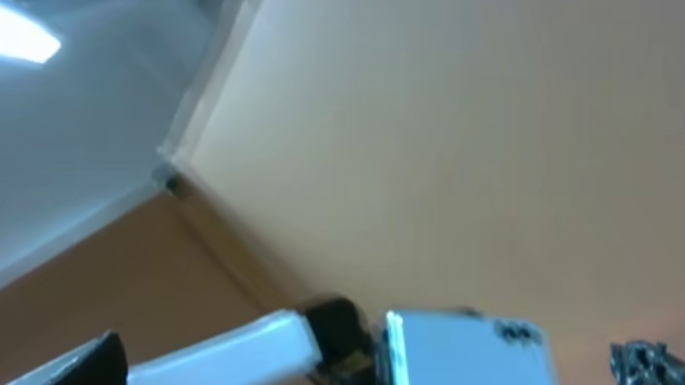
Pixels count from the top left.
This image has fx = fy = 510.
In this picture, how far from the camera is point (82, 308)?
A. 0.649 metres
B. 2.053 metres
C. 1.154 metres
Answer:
C
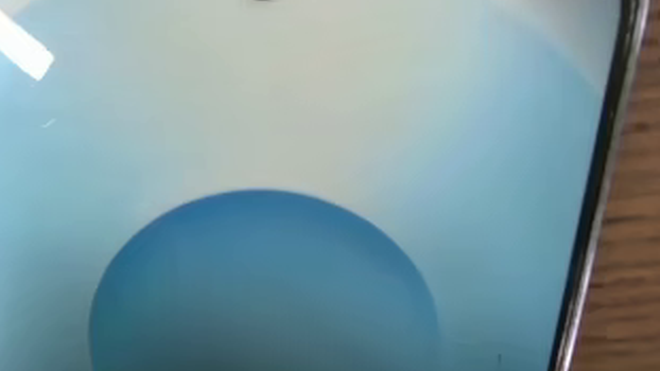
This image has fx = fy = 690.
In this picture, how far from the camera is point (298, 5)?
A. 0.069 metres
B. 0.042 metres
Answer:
A
